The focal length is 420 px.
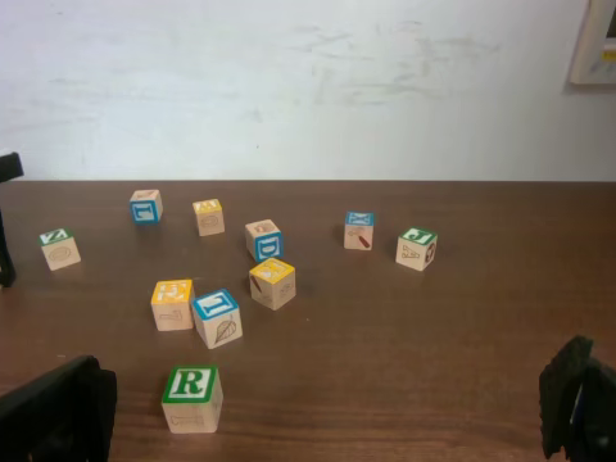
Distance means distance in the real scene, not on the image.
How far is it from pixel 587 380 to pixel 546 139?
61.3 centimetres

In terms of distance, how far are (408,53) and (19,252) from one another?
0.527 metres

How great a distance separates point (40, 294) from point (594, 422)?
448 mm

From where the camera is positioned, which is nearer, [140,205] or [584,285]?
[584,285]

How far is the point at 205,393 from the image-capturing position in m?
0.259

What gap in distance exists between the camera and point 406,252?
423 millimetres

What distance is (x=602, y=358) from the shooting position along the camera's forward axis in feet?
1.047

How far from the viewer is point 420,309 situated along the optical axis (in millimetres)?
371

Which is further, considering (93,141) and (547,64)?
(93,141)

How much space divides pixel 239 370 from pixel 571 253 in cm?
37.2

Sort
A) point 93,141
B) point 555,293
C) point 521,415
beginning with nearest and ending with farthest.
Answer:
point 521,415 < point 555,293 < point 93,141

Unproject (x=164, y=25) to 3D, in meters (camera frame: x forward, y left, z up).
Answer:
(0.529, 0.183, 0.264)

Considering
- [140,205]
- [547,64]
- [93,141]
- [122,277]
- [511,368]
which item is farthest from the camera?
[93,141]

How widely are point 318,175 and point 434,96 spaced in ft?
0.642

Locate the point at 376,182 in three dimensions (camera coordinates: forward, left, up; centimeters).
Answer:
(62.1, -10.2, 7.2)

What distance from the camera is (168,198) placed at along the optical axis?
583mm

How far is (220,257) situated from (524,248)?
0.334m

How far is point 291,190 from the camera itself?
1.969 feet

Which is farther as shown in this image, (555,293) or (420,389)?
(555,293)

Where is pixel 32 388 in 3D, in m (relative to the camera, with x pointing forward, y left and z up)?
(0.073, 0.049, -0.028)

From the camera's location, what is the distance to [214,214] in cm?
48.2

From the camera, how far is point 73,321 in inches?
14.27

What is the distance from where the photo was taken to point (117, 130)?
1.971ft
